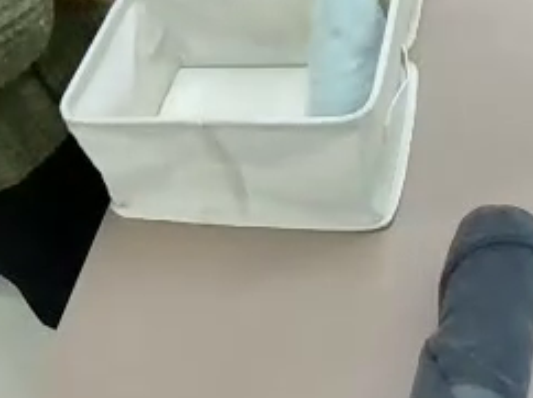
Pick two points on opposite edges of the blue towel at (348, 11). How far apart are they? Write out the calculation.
Real span ~ 6.0 cm
Edges: (315, 6), (382, 17)
Apparent span = sqrt((382 - 315)**2 + (17 - 6)**2) = 68 px
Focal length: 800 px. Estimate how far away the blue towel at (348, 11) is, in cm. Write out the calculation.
Depth = focal length * real span / apparent span = 800 * 6.0 / 68 = 70.6 cm
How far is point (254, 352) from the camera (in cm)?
64.9
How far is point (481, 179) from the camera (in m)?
0.703
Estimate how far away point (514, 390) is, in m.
0.512
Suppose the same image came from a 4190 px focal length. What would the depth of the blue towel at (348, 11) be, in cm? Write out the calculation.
Depth = focal length * real span / apparent span = 4190 * 6.0 / 68 = 369.7 cm
